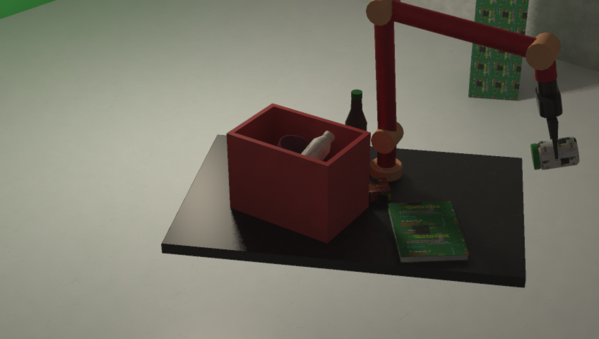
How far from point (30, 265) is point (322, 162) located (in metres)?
1.514

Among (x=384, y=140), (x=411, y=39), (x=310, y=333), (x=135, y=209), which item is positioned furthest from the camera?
(x=411, y=39)

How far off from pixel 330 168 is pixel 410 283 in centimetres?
110.5

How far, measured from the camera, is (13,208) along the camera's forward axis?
3.808 metres

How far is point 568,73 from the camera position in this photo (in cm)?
480.7

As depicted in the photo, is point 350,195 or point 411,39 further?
point 411,39

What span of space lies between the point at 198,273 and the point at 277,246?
40.14 inches

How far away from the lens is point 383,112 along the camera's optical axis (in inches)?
104.46

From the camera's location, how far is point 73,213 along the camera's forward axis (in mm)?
3775

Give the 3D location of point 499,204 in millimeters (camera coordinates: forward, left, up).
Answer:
(2637, -523, -91)

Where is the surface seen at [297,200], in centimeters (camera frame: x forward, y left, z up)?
(248.4, 0.4, -7.7)

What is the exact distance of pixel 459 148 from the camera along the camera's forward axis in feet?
13.717

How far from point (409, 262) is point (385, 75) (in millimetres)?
500

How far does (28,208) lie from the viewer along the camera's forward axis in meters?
3.808

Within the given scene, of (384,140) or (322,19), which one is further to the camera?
(322,19)

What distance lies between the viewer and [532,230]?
3.654 m

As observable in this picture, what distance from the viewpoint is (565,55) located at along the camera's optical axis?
4905 millimetres

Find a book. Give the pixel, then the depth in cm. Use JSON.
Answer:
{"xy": [427, 232], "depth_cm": 249.6}
